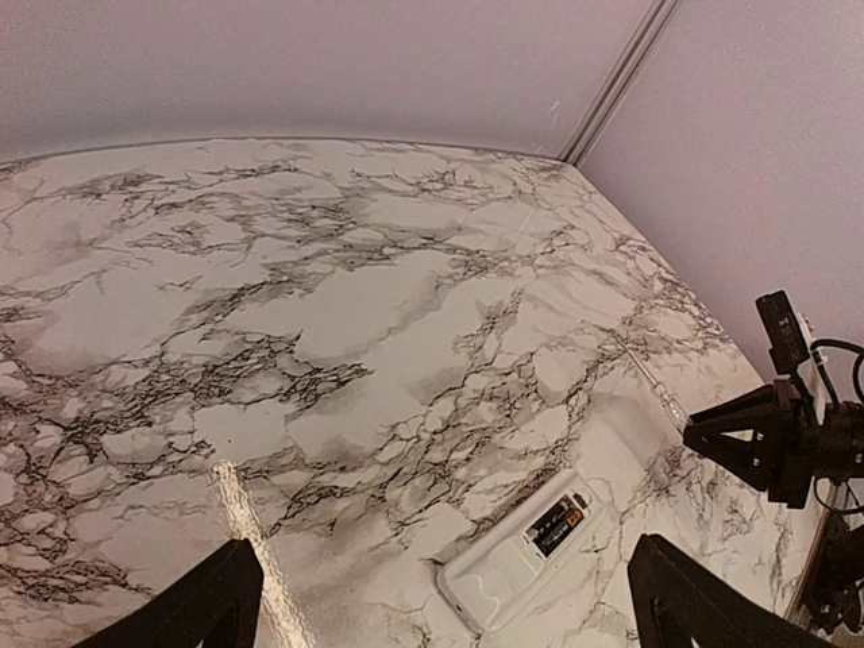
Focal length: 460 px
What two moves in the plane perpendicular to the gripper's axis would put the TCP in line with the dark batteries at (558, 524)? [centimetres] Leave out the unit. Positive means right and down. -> (7.3, 13.4)
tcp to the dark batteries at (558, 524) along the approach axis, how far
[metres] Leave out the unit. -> 0.132
